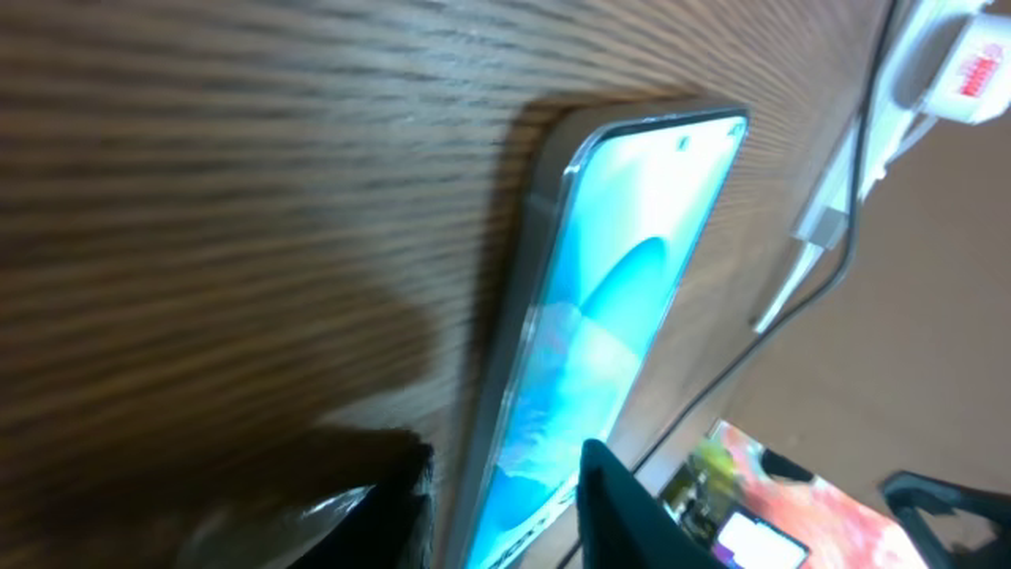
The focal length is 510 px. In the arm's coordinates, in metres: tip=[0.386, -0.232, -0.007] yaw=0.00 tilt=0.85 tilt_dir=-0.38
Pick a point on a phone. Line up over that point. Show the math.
Phone: pixel (637, 158)
Spot straight below the gripper: (454, 424)
Offset right in the image ≈ 0.036 m
Offset up in the image ≈ 0.048 m
Image right, in the arm's axes = (cos(yaw), sin(yaw)) = (cos(0.00), sin(0.00)) = (1.000, 0.000)
Image up, in the arm's axes = (-sin(yaw), cos(yaw)) = (0.000, 1.000)
Move = offset right · image right + offset up · image up = 0.036 · (1.000, 0.000) + 0.048 · (0.000, 1.000) = (0.036, 0.048) m
Goal = tip + move = (0.386, -0.232) + (0.036, 0.048) = (0.422, -0.184) m
Distance to move = √(0.036² + 0.048²) = 0.060 m
Lined up already (within 0.02 m)? 0.060 ≥ 0.02, so no
